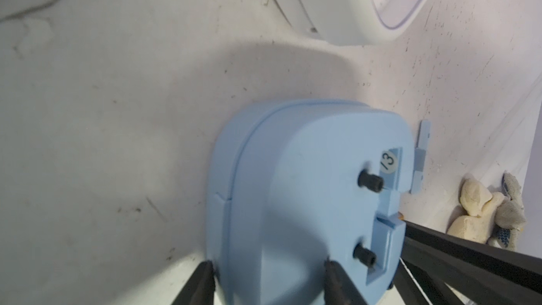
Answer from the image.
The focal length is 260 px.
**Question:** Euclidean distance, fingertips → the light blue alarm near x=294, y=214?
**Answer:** approximately 30 mm

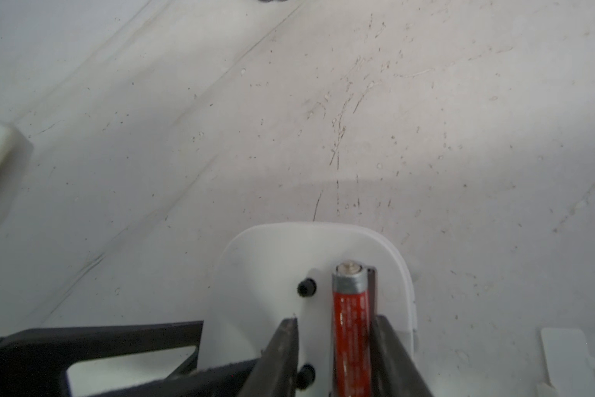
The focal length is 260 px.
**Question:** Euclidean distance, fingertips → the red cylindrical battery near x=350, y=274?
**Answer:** approximately 21 mm

